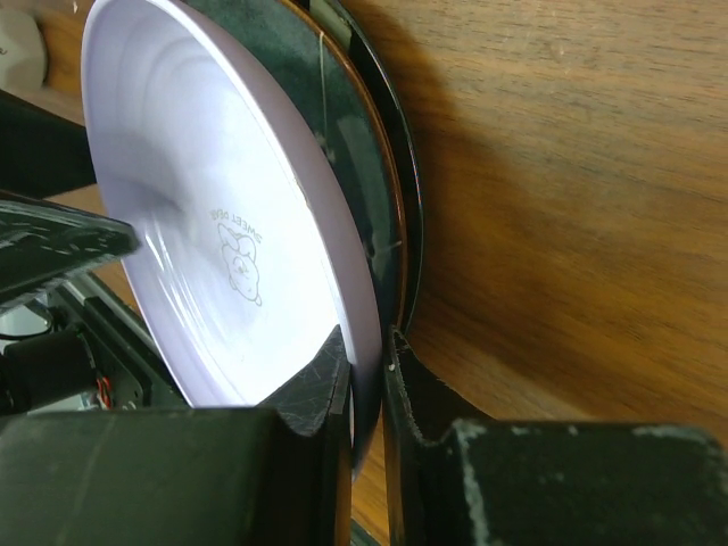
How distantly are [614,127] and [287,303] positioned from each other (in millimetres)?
128

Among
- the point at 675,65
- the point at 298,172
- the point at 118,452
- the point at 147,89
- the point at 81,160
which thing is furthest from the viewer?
the point at 81,160

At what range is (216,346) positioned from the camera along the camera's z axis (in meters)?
0.235

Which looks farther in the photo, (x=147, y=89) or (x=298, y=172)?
(x=147, y=89)

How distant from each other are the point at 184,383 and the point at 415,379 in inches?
7.29

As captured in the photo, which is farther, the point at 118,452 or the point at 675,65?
the point at 675,65

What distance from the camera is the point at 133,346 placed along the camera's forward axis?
38.6 cm

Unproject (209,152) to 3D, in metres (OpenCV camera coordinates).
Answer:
(-0.064, -0.050, 0.176)

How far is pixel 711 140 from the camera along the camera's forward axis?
4.83 inches

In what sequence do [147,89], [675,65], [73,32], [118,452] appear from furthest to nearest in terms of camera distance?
[73,32], [147,89], [675,65], [118,452]

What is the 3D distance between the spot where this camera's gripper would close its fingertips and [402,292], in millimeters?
20

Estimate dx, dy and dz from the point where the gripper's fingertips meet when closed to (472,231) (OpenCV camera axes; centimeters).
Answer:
(4.0, -3.7, 2.3)

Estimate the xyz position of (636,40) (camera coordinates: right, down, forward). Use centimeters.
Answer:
(7.6, -7.0, 12.8)

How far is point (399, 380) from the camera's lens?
3.82 inches

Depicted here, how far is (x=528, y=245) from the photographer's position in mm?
160

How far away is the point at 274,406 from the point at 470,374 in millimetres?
121

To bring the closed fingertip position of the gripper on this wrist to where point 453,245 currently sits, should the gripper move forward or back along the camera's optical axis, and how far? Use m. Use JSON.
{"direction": "forward", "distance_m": 0.029}

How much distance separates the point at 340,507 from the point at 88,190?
400mm

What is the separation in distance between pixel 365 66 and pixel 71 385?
396 millimetres

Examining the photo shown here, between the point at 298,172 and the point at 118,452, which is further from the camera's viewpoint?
the point at 298,172

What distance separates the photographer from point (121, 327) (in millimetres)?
401

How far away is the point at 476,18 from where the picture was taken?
0.154m

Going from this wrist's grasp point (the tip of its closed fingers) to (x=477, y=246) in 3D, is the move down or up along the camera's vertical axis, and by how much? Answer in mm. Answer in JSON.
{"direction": "up", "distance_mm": 31}

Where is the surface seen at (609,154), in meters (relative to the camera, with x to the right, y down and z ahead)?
(0.074, -0.039, 0.139)

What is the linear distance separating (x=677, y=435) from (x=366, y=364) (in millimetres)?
83

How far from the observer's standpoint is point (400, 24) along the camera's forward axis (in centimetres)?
17.2

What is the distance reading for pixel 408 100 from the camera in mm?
177
